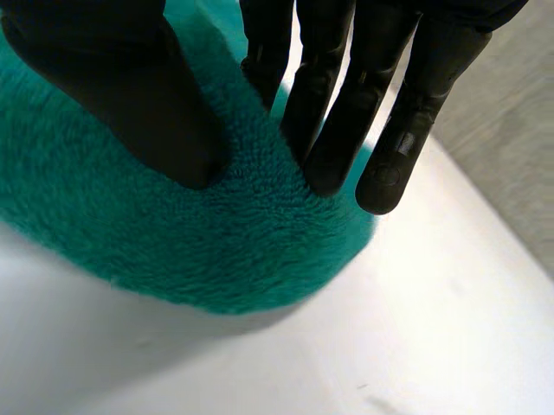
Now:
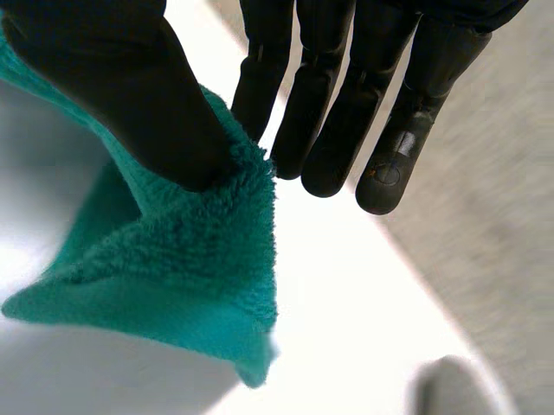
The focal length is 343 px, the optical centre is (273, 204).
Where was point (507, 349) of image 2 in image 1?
out of view
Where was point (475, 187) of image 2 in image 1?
out of view
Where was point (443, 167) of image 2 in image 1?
out of view
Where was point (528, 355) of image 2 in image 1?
out of view
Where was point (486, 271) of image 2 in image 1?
out of view
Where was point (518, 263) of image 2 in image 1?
out of view
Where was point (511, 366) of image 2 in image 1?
out of view
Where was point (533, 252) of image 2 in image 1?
out of view
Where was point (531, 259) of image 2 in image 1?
out of view
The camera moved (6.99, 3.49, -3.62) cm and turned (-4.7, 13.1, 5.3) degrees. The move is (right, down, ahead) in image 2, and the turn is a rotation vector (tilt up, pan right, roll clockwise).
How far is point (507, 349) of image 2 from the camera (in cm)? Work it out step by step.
Same point in image 1: out of view, so can't triangulate
Depth by eye ≈ 53.2 cm
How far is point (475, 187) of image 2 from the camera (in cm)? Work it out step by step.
Same point in image 1: out of view, so can't triangulate
Depth by eye ≈ 58.8 cm
